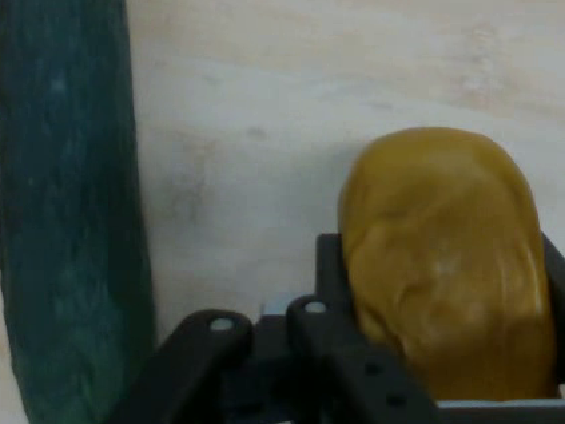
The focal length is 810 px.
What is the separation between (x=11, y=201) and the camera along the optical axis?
20.9 centimetres

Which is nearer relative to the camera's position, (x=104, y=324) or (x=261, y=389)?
(x=261, y=389)

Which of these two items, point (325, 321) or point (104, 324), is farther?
point (104, 324)

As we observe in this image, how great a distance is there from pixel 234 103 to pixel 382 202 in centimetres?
8.4

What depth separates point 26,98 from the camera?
210 mm

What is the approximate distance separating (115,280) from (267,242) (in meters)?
0.05

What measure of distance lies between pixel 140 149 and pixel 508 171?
0.12 metres

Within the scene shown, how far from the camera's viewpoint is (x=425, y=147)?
17.4 centimetres

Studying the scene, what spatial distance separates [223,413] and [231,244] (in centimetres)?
9.8

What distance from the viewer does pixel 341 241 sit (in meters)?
0.18

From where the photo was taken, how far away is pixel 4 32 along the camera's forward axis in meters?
0.21

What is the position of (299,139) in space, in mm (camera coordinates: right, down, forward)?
(5, -21, 235)

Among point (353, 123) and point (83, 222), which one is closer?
point (83, 222)

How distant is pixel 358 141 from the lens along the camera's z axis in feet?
0.76

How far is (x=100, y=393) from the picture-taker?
0.664ft

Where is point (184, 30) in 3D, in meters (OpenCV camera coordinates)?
(-0.029, -0.055, 0.243)

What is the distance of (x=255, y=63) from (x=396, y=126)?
0.05 metres

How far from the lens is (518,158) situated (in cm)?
22.3

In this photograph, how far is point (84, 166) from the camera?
0.21 meters

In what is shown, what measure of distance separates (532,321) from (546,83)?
3.62 inches

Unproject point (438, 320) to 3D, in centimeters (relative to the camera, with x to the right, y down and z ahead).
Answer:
(3.0, 2.1, 15.7)

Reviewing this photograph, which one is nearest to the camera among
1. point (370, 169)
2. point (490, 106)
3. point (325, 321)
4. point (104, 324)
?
point (325, 321)

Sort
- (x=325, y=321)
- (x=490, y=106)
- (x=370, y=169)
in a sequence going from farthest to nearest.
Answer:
(x=490, y=106) > (x=370, y=169) > (x=325, y=321)
